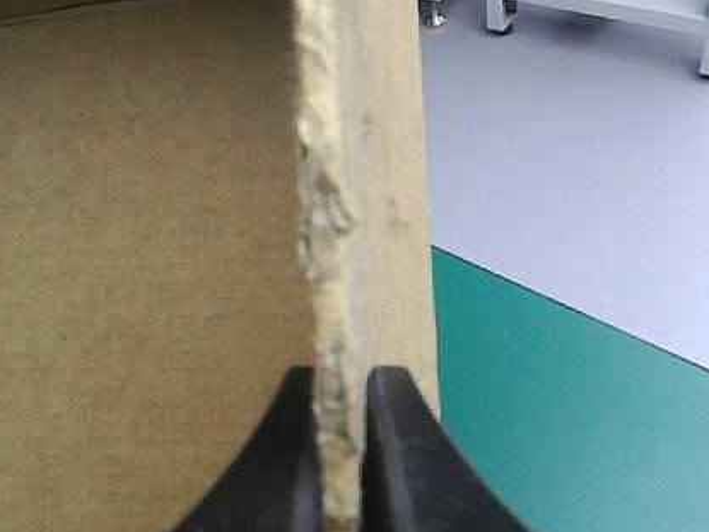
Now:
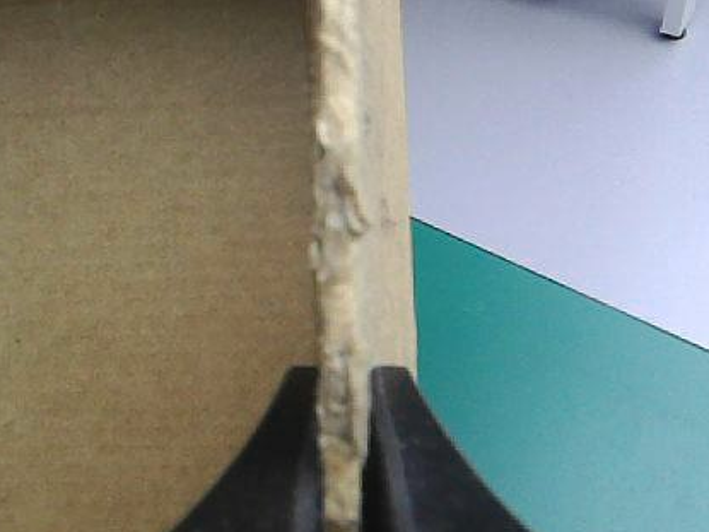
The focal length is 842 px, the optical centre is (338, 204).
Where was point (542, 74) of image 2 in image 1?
[581, 115]
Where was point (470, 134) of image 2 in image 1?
[510, 174]
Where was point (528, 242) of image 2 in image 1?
[568, 280]
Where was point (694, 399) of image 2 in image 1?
[707, 421]
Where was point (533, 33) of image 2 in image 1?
[572, 75]
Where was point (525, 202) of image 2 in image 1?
[565, 241]
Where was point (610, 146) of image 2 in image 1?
[650, 185]
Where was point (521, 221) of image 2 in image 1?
[561, 260]
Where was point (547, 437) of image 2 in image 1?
[566, 455]
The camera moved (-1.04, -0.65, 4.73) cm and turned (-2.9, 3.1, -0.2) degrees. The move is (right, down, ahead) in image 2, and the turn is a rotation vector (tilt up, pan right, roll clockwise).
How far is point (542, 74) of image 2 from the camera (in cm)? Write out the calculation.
Same point in image 1: (581, 115)
Lens distortion: small
Corrected for the turn = (581, 115) rotated by (2.9, -3.1, 0.2) degrees = (534, 74)
Parallax in x = 534 − 542 = -8 px, too small to triangulate
Depth by eye ≈ 212.0 cm
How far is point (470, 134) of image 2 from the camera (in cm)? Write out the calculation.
Same point in image 1: (510, 174)
Lens distortion: small
Corrected for the turn = (510, 174) rotated by (2.9, -3.1, 0.2) degrees = (464, 132)
Parallax in x = 464 − 470 = -6 px, too small to triangulate
Depth by eye ≈ 200.9 cm
